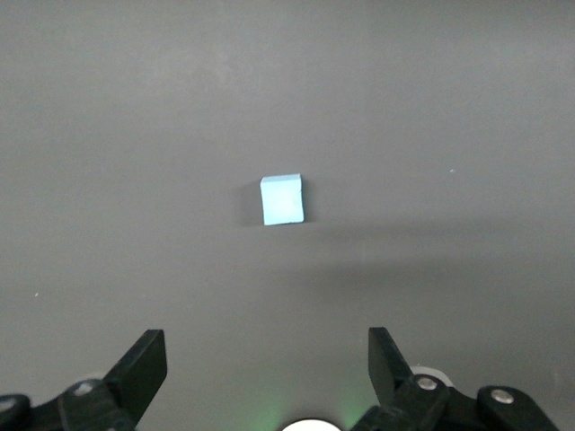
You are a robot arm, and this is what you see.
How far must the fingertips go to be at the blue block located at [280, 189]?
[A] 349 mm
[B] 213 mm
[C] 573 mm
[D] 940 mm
A
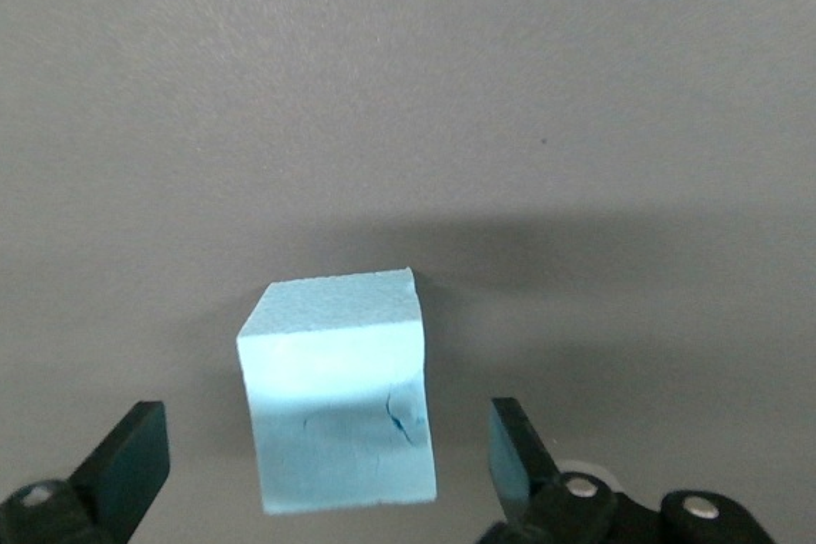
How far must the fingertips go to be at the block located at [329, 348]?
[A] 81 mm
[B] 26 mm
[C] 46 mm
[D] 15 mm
B
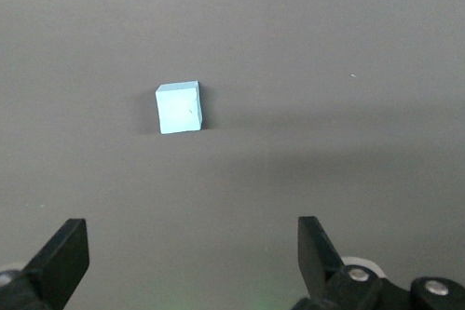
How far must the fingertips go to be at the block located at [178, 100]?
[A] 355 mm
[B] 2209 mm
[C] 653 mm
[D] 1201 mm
A
